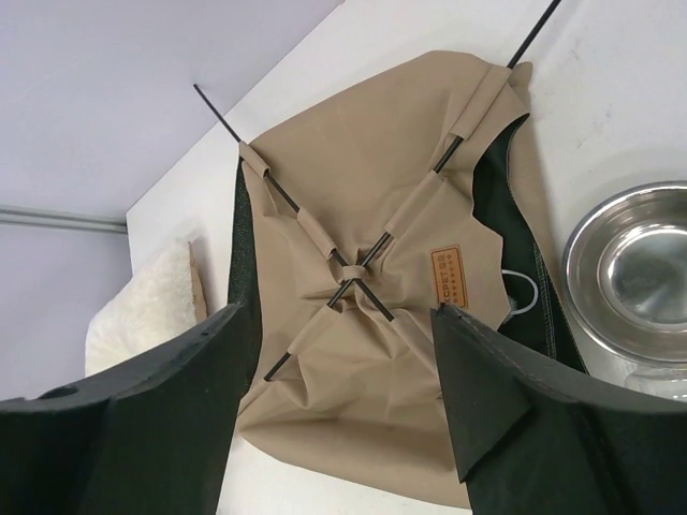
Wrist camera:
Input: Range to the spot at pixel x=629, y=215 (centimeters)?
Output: 33.6 centimeters
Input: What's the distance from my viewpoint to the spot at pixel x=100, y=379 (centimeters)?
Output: 8.1 centimeters
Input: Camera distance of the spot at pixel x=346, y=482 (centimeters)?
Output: 52.0 centimeters
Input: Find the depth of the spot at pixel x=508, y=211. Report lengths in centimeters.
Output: 40.1 centimeters
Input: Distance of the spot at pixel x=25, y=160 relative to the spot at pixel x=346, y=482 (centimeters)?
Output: 72.4 centimeters
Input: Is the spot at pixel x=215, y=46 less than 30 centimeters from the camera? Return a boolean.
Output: false
